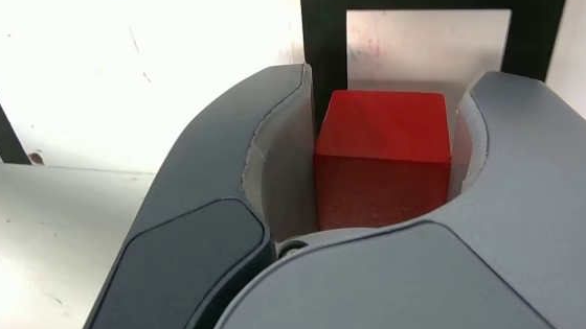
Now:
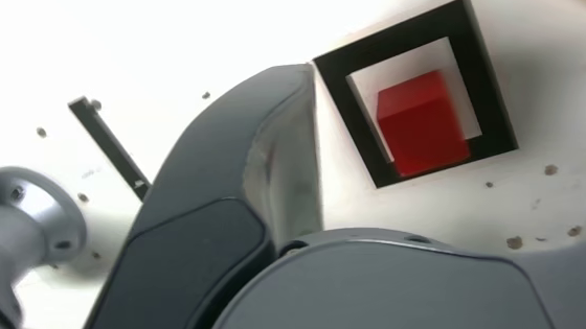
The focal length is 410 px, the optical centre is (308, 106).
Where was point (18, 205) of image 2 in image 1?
out of view
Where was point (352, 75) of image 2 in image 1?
[349, 15]
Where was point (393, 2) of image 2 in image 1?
out of view
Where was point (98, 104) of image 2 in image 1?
out of view
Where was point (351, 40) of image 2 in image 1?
out of view
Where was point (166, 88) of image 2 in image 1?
out of view
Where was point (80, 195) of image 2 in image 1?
out of view
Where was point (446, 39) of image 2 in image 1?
[509, 14]
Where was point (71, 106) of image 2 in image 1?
out of view
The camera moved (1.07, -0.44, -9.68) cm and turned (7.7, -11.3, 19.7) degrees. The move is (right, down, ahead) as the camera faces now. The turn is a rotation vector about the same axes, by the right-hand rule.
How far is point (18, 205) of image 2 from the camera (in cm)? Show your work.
Same point in image 1: out of view, so can't triangulate
Depth by eye ≈ 34.2 cm
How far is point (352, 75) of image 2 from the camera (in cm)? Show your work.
Same point in image 1: (349, 15)
Lens distortion: small
Without the rotation = (349, 15) rotated by (-7.7, 11.3, -19.7) degrees = (405, 46)
Parallax in x = 405 − 352 = 53 px
Pixels from centre = 405 − 308 = 97 px
Depth = (focal length × move right − pixels from centre × move ahead) / parallax = (410 × 1.07 − 97 × (-9.68)) / 53 = (438.7 − (-938.96)) / 53 = 1377.66 / 53 = 26.0 cm
